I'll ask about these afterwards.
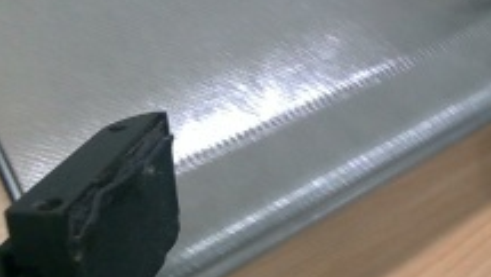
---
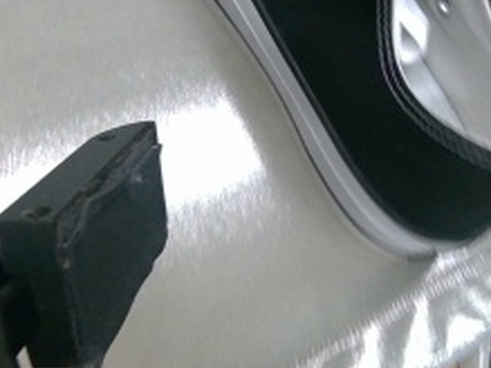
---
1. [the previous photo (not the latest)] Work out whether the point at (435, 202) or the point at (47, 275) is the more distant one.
The point at (435, 202)
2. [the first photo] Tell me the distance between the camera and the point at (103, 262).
3.2 inches
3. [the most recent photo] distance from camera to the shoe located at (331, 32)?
14.1 inches
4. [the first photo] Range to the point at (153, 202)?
3.9 inches
